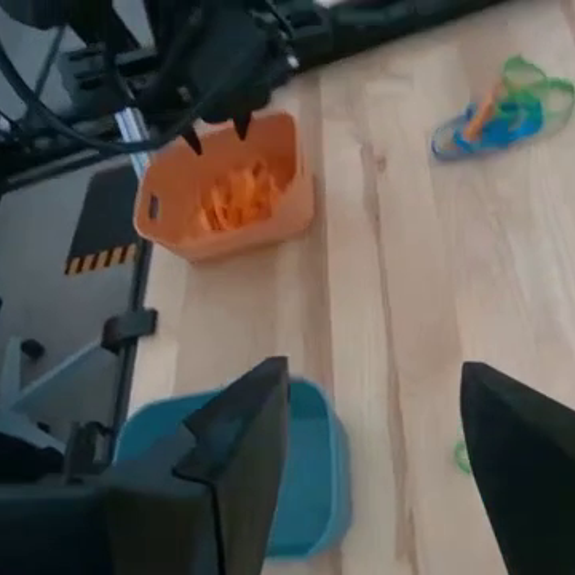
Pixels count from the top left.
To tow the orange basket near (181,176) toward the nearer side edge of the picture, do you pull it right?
no
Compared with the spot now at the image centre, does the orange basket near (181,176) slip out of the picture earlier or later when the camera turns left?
later
